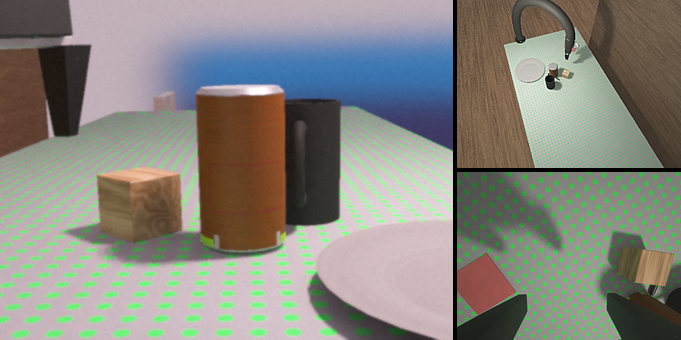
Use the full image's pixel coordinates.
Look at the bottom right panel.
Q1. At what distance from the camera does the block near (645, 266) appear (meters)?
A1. That's 0.139 m.

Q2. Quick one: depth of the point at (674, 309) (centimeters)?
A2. Somewhere near 19.0 cm.

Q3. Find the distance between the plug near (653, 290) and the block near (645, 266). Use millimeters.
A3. Looks like 95 mm.

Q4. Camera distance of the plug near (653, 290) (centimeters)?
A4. Estimated at 19.3 cm.

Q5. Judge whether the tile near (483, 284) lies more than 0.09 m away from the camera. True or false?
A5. true

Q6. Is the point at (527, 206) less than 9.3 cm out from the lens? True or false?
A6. false

